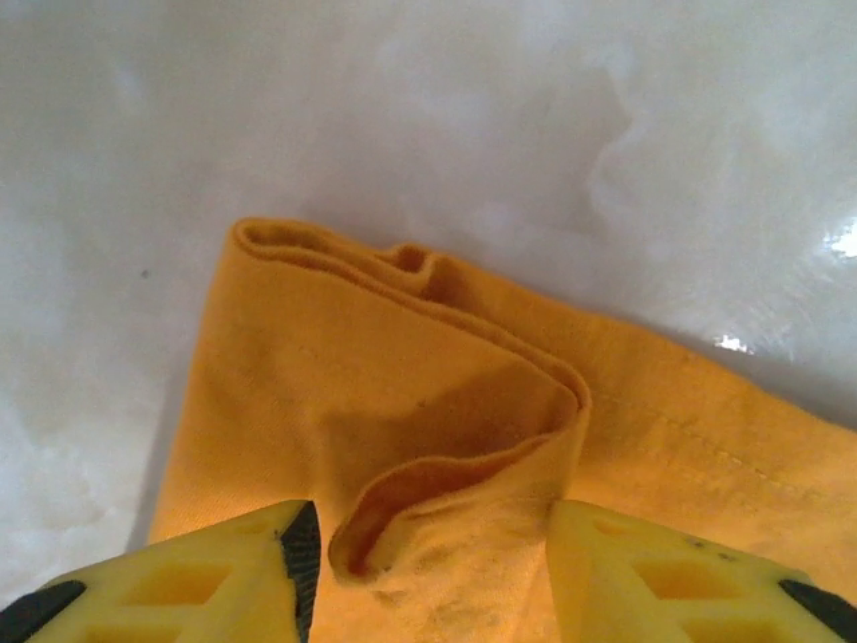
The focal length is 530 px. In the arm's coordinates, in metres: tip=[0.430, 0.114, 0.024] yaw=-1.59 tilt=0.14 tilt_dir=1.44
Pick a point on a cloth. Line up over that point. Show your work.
Cloth: at (399, 387)
Going straight down, the gripper lands at: (432, 526)
Error right in the image ≈ -0.006 m
Error up in the image ≈ 0.026 m
Image right, in the arm's axes = (cos(yaw), sin(yaw)) = (cos(-1.59), sin(-1.59)) = (-0.019, -1.000)
Image up, in the arm's axes = (-sin(yaw), cos(yaw)) = (1.000, -0.019)
Move = error right · image right + error up · image up = -0.006 · (-0.019, -1.000) + 0.026 · (1.000, -0.019) = (0.026, 0.006) m
New position = tip + move = (0.430, 0.114) + (0.026, 0.006) = (0.456, 0.120) m
Length of the move = √(0.026² + 0.006²) = 0.027 m
Lined up before the move (within 0.02 m)? 0.027 ≥ 0.02, so no
